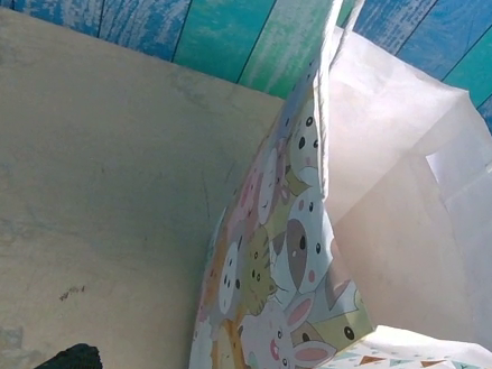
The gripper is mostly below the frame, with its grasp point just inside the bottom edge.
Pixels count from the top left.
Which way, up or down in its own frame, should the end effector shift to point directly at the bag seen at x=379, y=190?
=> You'd move down.
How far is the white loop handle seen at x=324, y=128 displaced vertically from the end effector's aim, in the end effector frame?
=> Around 1.7 cm up, I think.
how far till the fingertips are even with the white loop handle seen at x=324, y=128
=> 12.4 cm along the approach axis.
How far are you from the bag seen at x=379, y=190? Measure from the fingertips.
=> My estimate: 30.5 cm.
